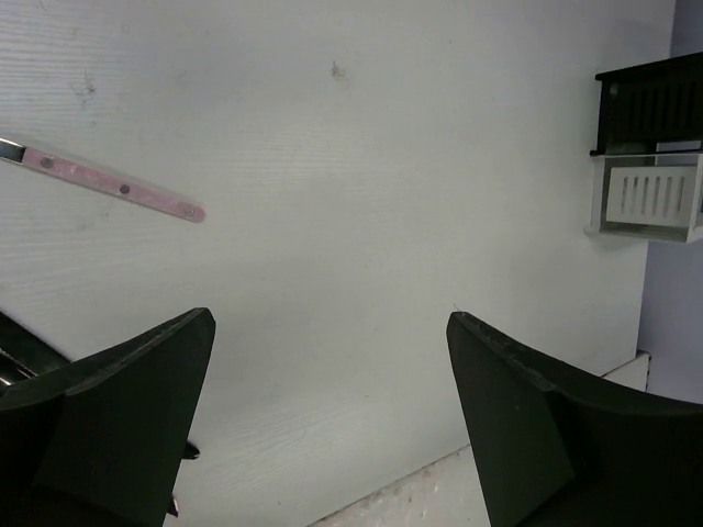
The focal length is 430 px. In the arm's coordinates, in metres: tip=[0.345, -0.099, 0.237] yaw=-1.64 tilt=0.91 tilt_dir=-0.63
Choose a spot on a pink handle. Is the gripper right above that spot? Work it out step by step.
Pink handle: at (37, 159)
Going straight down, the gripper lands at: (181, 258)
Error right in the image ≈ -0.085 m
Error up in the image ≈ 0.068 m
Image right, in the arm's axes = (cos(yaw), sin(yaw)) = (cos(-1.64), sin(-1.64)) = (-0.069, -0.998)
Image up, in the arm's axes = (-sin(yaw), cos(yaw)) = (0.998, -0.069)
Move = error right × image right + error up × image up = -0.085 × (-0.069, -0.998) + 0.068 × (0.998, -0.069) = (0.074, 0.080) m
Goal = tip + move = (0.345, -0.099) + (0.074, 0.080) = (0.419, -0.019) m
Length of the move = √(0.074² + 0.080²) = 0.109 m
Lined up (within 0.02 m)? 0.109 ≥ 0.02, so no
